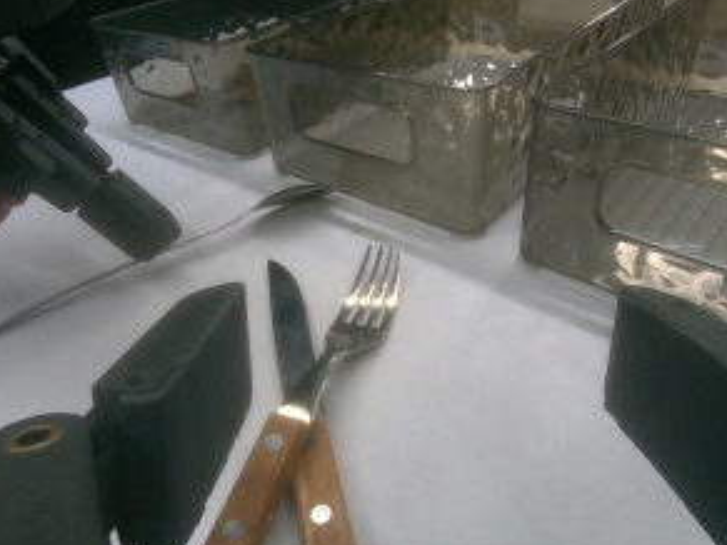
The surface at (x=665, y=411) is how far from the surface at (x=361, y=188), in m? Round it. That's roughly 0.24 m.
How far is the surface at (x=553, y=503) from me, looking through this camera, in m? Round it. I'd estimate 0.16 m.
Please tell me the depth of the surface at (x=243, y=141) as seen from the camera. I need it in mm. That's 365 mm.
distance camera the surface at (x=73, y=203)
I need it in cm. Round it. It's about 23 cm away.
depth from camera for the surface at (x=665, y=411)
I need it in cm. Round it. The depth is 8 cm.
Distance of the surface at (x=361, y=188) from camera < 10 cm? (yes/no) No
